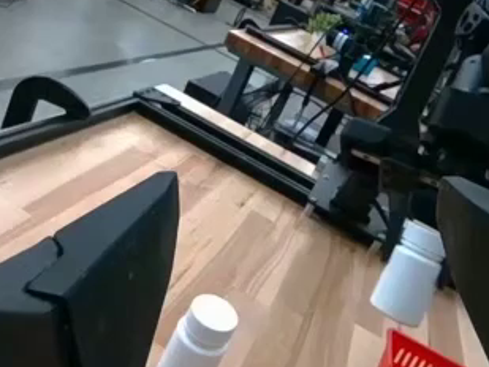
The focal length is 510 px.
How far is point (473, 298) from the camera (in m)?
0.092
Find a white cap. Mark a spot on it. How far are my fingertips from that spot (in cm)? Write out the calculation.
Where the fingertips would meet: pixel (316, 203), depth: about 11.0 cm
White cap: pixel (211, 317), depth: about 35.8 cm
Ahead = object depth - fingertip depth = 35.8 - 11.0 = 24.8 cm
Right of the fingertips: about -5.1 cm
Down from the fingertips: about 12.3 cm
Distance = sqrt(ahead^2 + right^2 + down^2) = sqrt(24.8^2 + (-5.1)^2 + 12.3^2) = 28.1 cm
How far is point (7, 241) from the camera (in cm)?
43.8
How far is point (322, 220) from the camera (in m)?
0.740
